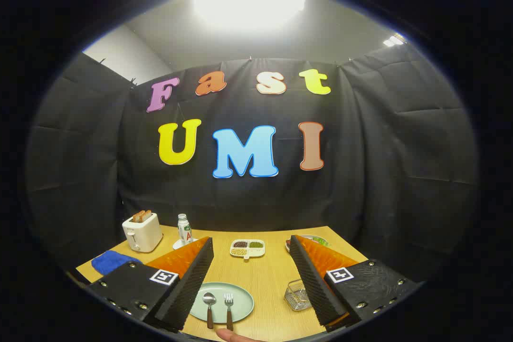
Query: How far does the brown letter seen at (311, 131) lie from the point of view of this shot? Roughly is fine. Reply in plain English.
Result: The brown letter seen at (311, 131) sits about 0.82 meters away.
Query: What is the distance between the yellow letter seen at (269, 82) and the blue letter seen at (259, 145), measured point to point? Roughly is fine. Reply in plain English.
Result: Best guess: 0.52 meters.
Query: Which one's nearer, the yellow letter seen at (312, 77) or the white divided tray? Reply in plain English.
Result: The nearer one is the white divided tray.
